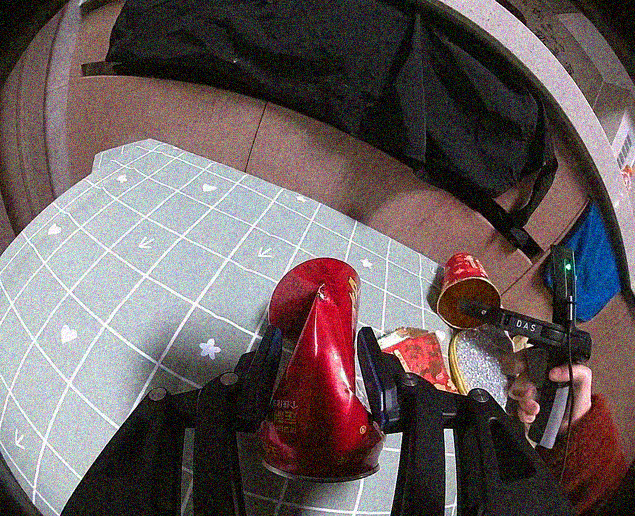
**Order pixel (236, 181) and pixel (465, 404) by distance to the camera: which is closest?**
Pixel (465, 404) is nearer the lens.

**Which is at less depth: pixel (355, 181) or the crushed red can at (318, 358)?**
The crushed red can at (318, 358).

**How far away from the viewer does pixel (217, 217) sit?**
Roughly 0.210 meters.

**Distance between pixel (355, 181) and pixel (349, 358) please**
About 0.226 meters apart.

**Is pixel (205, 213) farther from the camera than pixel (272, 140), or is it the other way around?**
Pixel (272, 140) is further away.

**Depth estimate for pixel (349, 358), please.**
0.092 meters.

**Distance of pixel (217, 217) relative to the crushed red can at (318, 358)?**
approx 0.174 meters

